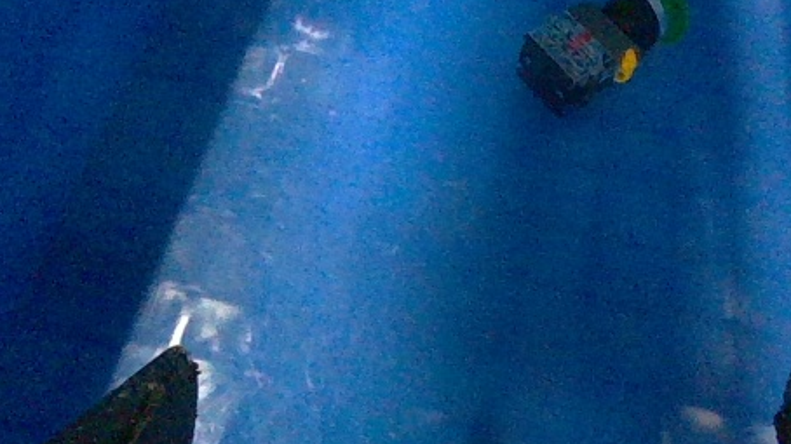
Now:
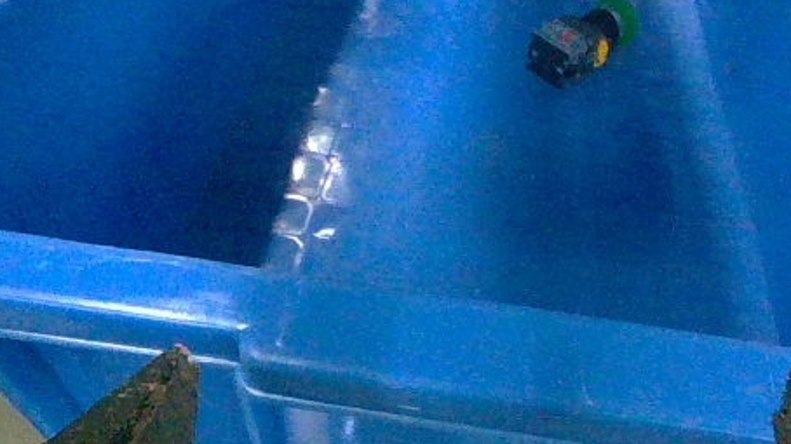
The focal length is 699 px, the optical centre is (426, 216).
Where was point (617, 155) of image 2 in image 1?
[631, 223]
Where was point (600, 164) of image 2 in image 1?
[604, 237]
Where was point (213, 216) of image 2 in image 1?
[49, 316]
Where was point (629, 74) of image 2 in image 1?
[669, 77]
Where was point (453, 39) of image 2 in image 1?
[426, 7]
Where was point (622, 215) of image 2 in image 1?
[623, 327]
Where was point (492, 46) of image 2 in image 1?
[479, 22]
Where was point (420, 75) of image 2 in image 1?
[370, 72]
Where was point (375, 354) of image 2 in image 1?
out of view
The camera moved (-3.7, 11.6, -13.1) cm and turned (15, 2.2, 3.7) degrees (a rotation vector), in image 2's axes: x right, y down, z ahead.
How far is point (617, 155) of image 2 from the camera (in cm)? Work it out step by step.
Match in image 1: (631, 223)
Lens distortion: small
With the camera's turn undone = (631, 223) rotated by (-15, -2.2, -3.7) degrees = (615, 397)
Disparity in y = 397 − 155 = 242 px
Pixels from centre = 397 − 216 = 181 px
Depth = (focal length × move down − pixels from centre × move ahead) ÷ disparity = (699 × 11.6 − 181 × (-13.1)) ÷ 242 = (8108.4 − (-2371.1)) ÷ 242 = 10479.5 ÷ 242 = 43.3 cm
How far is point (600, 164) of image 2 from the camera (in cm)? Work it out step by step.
Match in image 1: (604, 237)
Lens distortion: small
With the camera's turn undone = (604, 237) rotated by (-15, -2.2, -3.7) degrees = (589, 413)
Disparity in y = 413 − 164 = 249 px
Pixels from centre = 413 − 216 = 197 px
Depth = (focal length × move down − pixels from centre × move ahead) ÷ disparity = (699 × 11.6 − 197 × (-13.1)) ÷ 249 = (8108.4 − (-2580.7)) ÷ 249 = 10689.1 ÷ 249 = 42.9 cm
